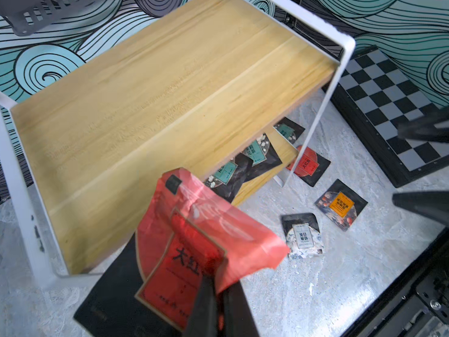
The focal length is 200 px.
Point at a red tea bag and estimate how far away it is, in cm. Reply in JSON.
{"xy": [200, 231], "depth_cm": 9.5}
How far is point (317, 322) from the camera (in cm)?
39.7
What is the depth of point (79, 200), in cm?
17.4
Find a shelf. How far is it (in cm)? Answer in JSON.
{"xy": [169, 80], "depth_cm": 21.8}
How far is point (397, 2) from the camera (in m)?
0.508
